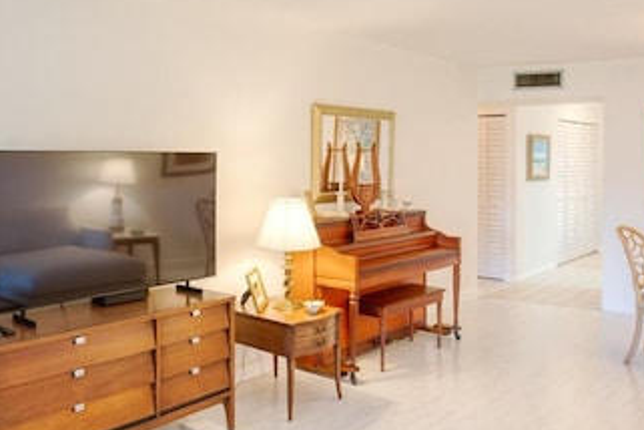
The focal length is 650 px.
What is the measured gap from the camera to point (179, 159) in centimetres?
345

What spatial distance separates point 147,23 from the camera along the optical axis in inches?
142

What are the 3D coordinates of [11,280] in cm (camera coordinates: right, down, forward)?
(-132, 27, 286)

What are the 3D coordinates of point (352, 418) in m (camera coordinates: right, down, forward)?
(0.17, 1.11, 3.63)

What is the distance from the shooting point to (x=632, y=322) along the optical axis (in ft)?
18.7

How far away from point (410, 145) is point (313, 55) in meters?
1.44

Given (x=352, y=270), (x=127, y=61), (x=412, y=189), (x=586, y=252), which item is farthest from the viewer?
(x=586, y=252)

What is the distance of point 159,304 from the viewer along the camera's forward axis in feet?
10.8

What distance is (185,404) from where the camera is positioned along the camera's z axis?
3.28 m

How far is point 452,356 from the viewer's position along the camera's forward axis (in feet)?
15.7

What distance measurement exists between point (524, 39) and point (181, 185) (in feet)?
9.93

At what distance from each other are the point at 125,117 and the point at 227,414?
166cm

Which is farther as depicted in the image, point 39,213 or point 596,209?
point 596,209

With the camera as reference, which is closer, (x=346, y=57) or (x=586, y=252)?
(x=346, y=57)

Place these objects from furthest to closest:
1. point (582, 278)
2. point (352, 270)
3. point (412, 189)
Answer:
point (582, 278), point (412, 189), point (352, 270)

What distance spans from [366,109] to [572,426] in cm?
275

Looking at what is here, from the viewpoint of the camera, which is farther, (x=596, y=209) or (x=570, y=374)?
(x=596, y=209)

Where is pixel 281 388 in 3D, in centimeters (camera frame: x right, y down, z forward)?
(-25, 108, 414)

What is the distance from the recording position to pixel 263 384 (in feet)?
13.8

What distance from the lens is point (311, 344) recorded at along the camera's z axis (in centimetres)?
371

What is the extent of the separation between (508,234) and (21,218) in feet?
19.5

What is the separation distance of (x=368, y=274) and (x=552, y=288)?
3741 mm

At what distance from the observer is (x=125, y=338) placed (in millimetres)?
3013
